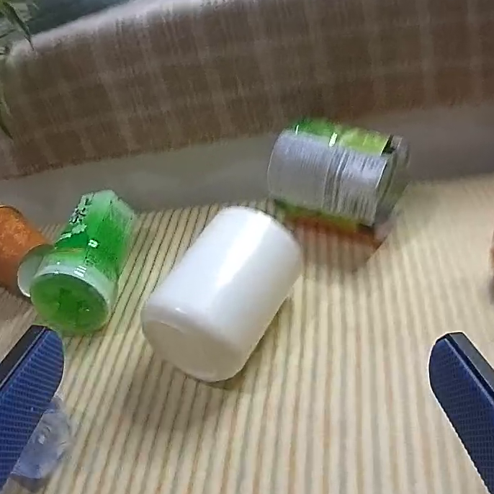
1. will need to grip the white cup near (204, 318), how wide is it
6.6 centimetres
2. Measure the white cup near (204, 318) for me, longest side.
11.2 centimetres
3. Camera distance of the labelled can near (337, 176)?
31.8 centimetres
4. Let me know the depth of the white cup near (204, 318).
23.3 centimetres
